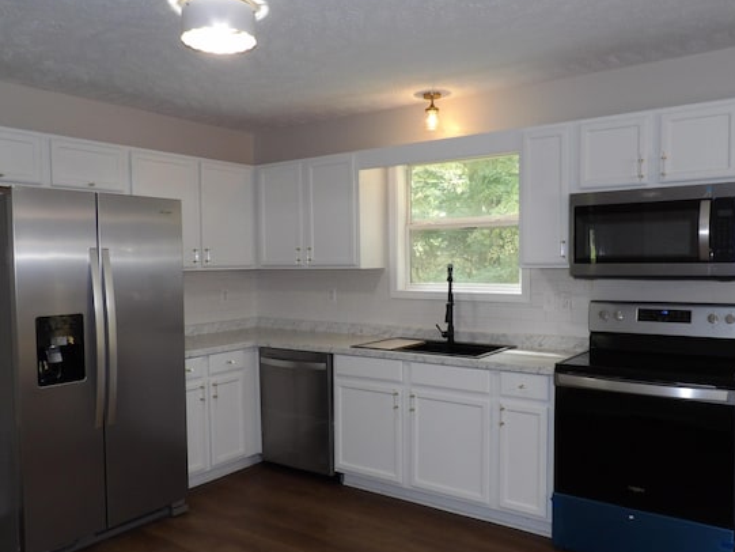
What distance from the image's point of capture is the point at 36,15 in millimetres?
2591

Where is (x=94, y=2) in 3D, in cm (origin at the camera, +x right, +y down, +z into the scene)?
(-105, -105, 246)

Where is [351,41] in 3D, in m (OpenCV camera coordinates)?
(-0.08, -1.07, 2.94)

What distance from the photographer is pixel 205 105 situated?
13.5 feet

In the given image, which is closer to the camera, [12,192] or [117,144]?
[12,192]

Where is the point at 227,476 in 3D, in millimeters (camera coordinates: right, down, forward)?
(-919, 1316, 4136)

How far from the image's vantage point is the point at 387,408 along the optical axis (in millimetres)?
3707

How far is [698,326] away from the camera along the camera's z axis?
3159 mm

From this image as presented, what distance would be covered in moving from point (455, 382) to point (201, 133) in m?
2.67

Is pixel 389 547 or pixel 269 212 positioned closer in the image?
pixel 389 547

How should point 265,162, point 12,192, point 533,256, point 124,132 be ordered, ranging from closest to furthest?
point 12,192 < point 533,256 < point 124,132 < point 265,162

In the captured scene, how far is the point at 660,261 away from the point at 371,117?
7.30 ft

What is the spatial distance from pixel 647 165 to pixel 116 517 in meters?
3.17

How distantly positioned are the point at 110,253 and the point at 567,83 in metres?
2.64

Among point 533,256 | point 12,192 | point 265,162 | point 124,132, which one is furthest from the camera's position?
point 265,162

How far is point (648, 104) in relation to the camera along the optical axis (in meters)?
3.38

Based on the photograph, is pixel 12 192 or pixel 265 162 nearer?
pixel 12 192

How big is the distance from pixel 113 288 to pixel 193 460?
128 cm

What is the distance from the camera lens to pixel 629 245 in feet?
10.0

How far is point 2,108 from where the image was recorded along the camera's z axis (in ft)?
11.6

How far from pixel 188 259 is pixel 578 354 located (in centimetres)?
250

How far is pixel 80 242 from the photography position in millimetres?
3065

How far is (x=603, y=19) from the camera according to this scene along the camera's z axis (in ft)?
8.97
